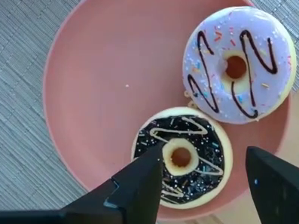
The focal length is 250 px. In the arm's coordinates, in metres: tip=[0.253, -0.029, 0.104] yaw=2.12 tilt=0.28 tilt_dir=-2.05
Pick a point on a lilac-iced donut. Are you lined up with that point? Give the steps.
Lilac-iced donut: pixel (239, 63)
Where the gripper would land: (214, 134)
Offset right in the picture ≈ 0.014 m
Offset up in the picture ≈ 0.049 m
Picture right, in the arm's axes = (cos(yaw), sin(yaw)) = (cos(2.12), sin(2.12)) = (-0.522, 0.853)
Picture up, in the arm's axes = (-sin(yaw), cos(yaw)) = (-0.853, -0.522)
Move = offset right * picture right + offset up * picture up = 0.014 * (-0.522, 0.853) + 0.049 * (-0.853, -0.522) = (-0.049, -0.014) m
New position = tip + move = (0.253, -0.029) + (-0.049, -0.014) = (0.204, -0.043) m
Distance to move = sqrt((-0.049)^2 + (-0.014)^2) = 0.051 m
Lined up (within 0.02 m)? 0.051 >= 0.02, so no
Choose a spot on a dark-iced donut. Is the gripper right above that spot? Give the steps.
Dark-iced donut: pixel (182, 164)
Where the gripper would land: (214, 134)
Offset right in the picture ≈ -0.023 m
Offset up in the picture ≈ -0.024 m
Picture right, in the arm's axes = (cos(yaw), sin(yaw)) = (cos(2.12), sin(2.12)) = (-0.522, 0.853)
Picture up, in the arm's axes = (-sin(yaw), cos(yaw)) = (-0.853, -0.522)
Move = offset right * picture right + offset up * picture up = -0.023 * (-0.522, 0.853) + (-0.024) * (-0.853, -0.522) = (0.032, -0.007) m
New position = tip + move = (0.253, -0.029) + (0.032, -0.007) = (0.285, -0.036) m
Distance to move = sqrt(0.032^2 + (-0.007)^2) = 0.033 m
Lined up (within 0.02 m)? 0.033 >= 0.02, so no
